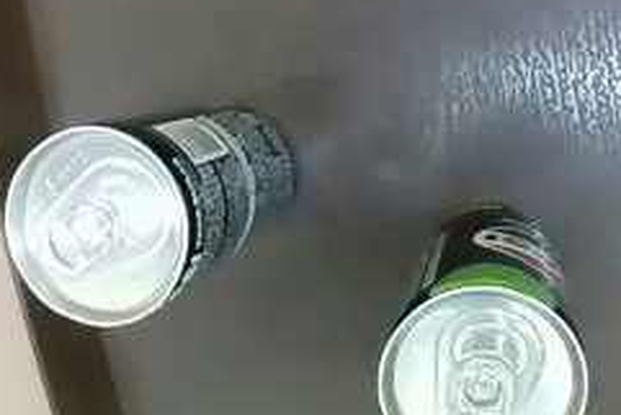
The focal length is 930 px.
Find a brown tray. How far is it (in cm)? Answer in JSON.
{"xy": [539, 45], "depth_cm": 32.7}
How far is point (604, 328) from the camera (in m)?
0.342
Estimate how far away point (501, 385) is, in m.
0.224
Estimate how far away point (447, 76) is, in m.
0.331
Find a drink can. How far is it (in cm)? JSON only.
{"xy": [483, 375], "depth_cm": 22.4}
